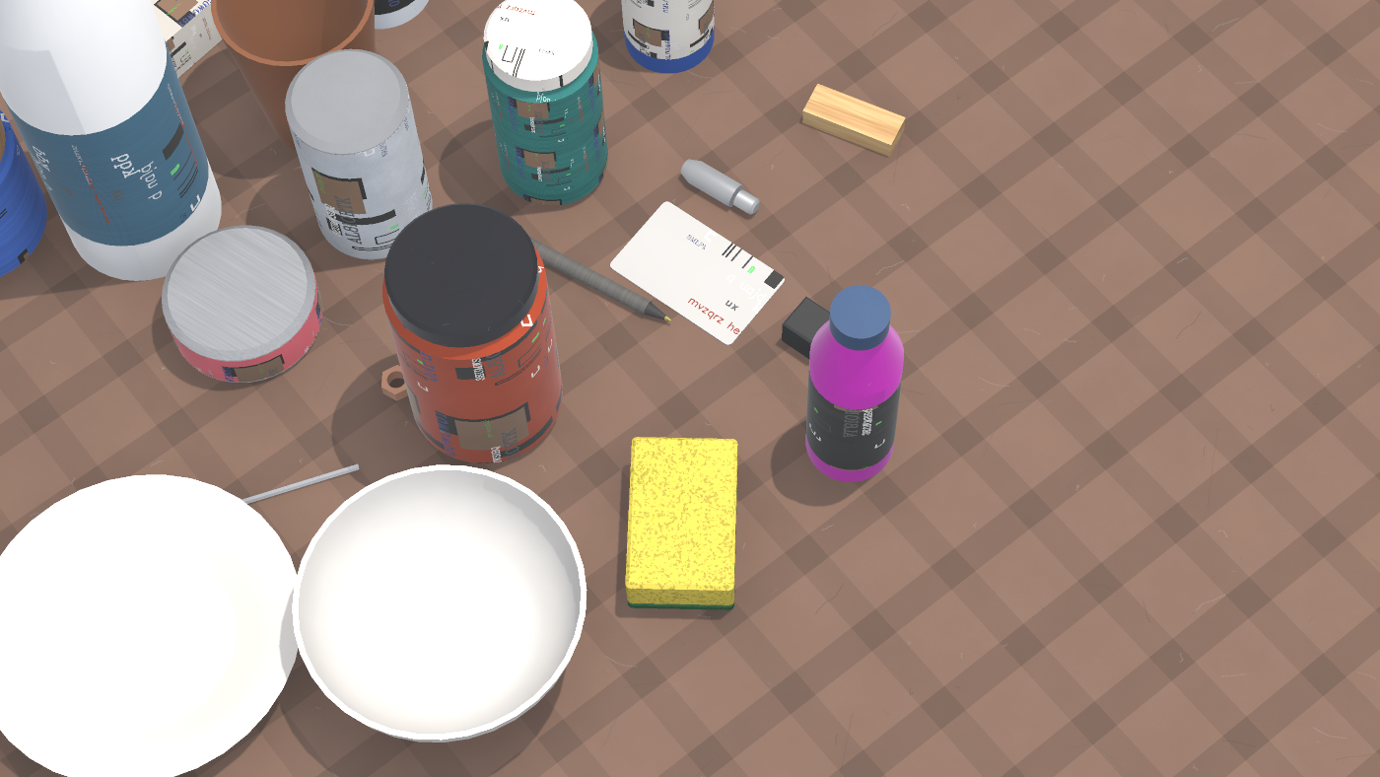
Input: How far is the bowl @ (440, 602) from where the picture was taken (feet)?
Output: Maybe 4.5 ft.
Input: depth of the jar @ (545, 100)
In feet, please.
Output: Roughly 4.5 ft from the viewpoint.
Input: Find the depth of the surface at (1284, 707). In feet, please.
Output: Somewhere near 4.4 ft.
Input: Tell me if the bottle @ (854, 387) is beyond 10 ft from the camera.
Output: No.
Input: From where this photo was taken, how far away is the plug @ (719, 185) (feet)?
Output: Approximately 4.8 ft.
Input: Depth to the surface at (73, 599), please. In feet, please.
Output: Roughly 4.5 ft.
